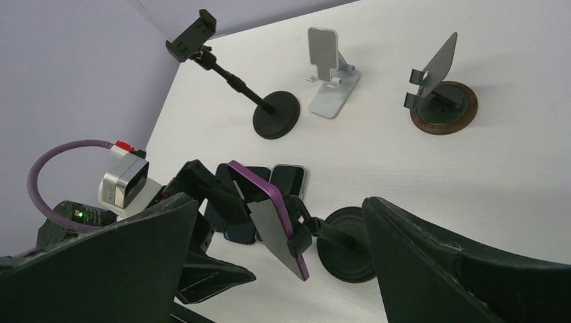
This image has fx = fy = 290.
Are my fingertips within 10 cm of the purple-edged phone at 262,195? (yes/no)

yes

After going 20 cm forward, am I still short of the phone stand at 332,60? (yes/no)

yes

How far must I translate sideways so my jaws align with the phone stand at 332,60? Answer in centimeters.

8.5 cm to the right, roughly.

